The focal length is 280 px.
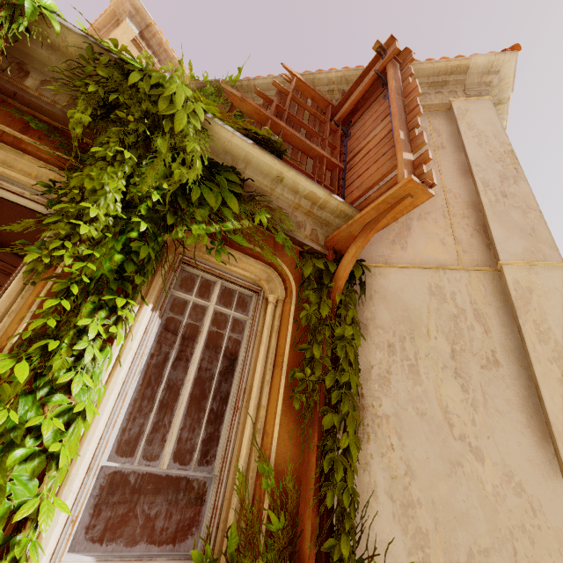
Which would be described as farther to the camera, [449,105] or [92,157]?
[449,105]

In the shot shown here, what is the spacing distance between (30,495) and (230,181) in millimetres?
3105

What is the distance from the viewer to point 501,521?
7.91ft

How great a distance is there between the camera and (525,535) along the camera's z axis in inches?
92.4

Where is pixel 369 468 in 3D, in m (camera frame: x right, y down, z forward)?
(0.85, 1.81, 2.73)

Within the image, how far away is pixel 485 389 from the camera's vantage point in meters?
2.95

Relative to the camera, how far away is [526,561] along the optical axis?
2268mm

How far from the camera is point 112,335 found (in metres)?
2.29

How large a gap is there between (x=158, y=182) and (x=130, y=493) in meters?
7.32

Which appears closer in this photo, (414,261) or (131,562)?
(131,562)

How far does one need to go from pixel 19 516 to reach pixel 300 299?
278cm

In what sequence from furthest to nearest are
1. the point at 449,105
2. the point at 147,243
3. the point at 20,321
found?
the point at 449,105
the point at 147,243
the point at 20,321

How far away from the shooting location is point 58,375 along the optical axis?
1.94 m

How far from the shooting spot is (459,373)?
3.06m

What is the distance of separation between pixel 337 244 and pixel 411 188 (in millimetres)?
1212

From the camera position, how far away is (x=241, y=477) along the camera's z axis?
95.3 inches

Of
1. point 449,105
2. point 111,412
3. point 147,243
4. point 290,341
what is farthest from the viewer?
point 449,105

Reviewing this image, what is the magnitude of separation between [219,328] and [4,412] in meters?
5.37

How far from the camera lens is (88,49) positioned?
2504 millimetres

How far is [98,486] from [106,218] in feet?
21.3

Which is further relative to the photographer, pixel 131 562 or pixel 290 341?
pixel 290 341

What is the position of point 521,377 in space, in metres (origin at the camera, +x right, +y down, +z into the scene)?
(2.51, 1.01, 2.95)

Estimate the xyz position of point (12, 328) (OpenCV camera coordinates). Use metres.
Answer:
(-1.92, 0.34, 2.02)
